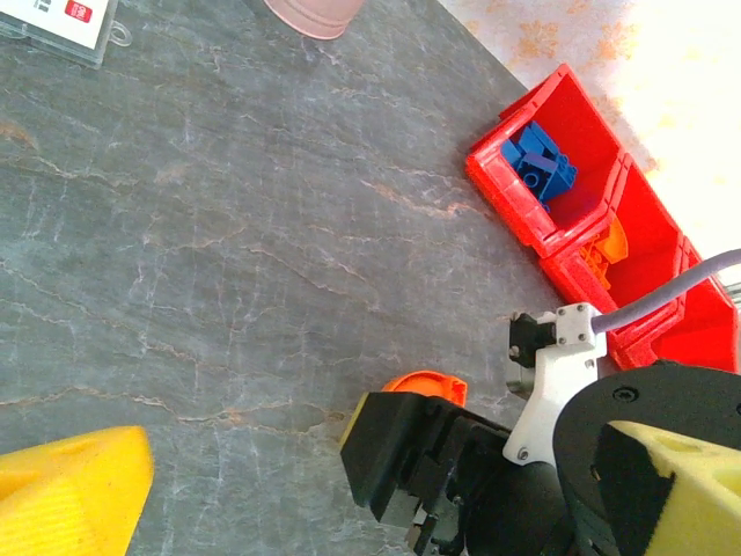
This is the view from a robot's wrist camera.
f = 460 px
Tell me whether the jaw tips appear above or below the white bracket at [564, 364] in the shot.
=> Below
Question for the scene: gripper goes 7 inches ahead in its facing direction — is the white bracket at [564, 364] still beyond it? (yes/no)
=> No
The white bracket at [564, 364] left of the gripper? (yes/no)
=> No
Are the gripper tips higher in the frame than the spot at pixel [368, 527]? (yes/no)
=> Yes
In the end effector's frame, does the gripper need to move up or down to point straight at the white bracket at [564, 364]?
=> Down
